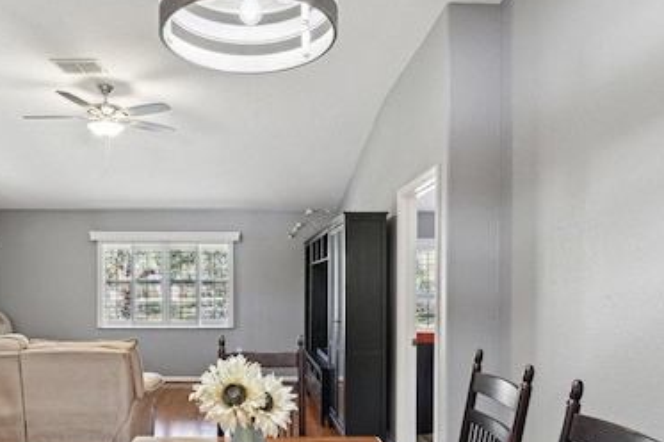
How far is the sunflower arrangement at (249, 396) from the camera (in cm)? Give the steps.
Edges: (204, 372), (287, 430)
Real span ≈ 22.9 cm
Span in pixels = √((287 − 204)² + (430 − 372)²) = 101 px
Focal length ≈ 580 px
Distance = focal length × real span / span in pixels = 580 × 22.9 / 101 = 131.5 cm
